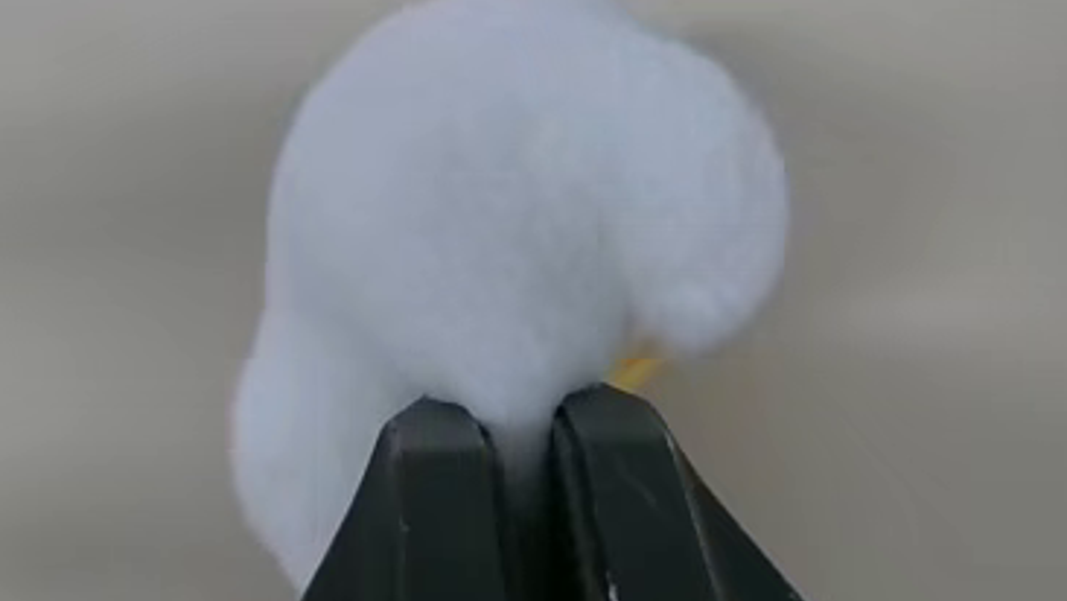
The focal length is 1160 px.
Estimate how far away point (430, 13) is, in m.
0.10
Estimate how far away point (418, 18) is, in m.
0.10
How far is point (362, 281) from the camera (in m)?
0.09
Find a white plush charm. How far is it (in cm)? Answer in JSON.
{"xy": [532, 194], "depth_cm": 9.0}
